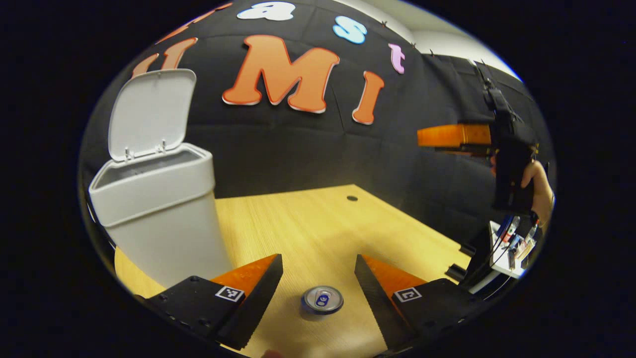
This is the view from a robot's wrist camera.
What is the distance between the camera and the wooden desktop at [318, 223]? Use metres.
0.553 m
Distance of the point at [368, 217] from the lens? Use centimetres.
63.9 cm
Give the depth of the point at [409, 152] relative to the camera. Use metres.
0.932 m
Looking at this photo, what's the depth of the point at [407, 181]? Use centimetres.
103.5 cm
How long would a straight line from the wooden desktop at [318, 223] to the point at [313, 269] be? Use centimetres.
21.5 cm
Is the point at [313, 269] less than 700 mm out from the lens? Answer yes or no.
Yes
